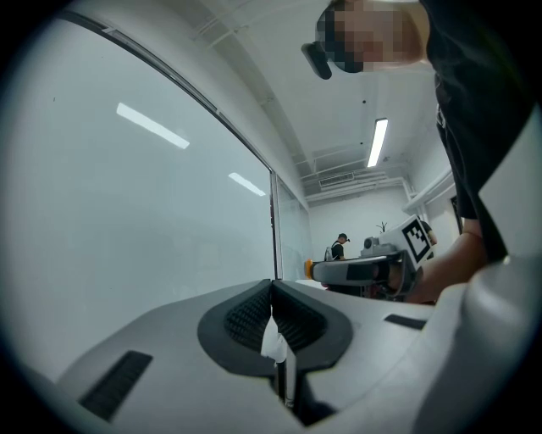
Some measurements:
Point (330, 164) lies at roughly 3.1 m from the camera.
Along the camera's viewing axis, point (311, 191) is 3.7 m out.
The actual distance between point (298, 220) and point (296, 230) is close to 0.3 m.
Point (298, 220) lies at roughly 2.4 m from the camera.
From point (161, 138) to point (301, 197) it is 3.0 m.
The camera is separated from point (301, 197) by 3.1 m.
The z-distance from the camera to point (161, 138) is 0.2 m.
